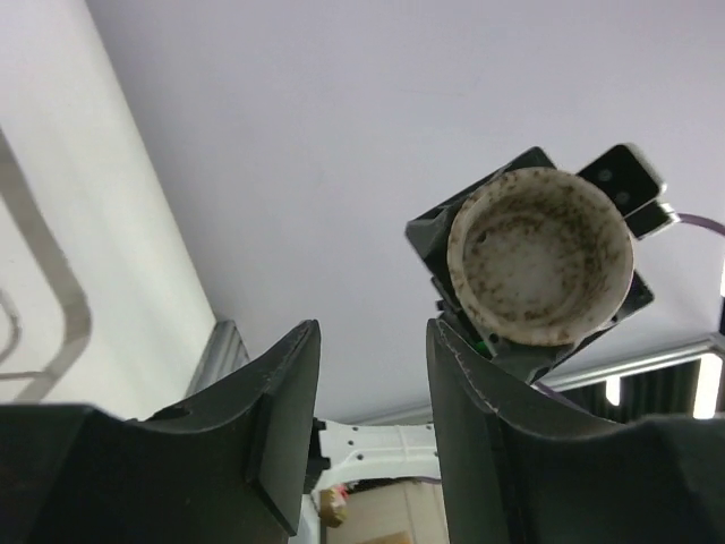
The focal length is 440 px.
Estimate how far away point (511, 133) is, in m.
0.69
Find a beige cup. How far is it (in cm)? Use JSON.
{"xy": [542, 261], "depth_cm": 20.2}
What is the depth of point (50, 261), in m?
0.36
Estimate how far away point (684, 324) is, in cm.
88.0
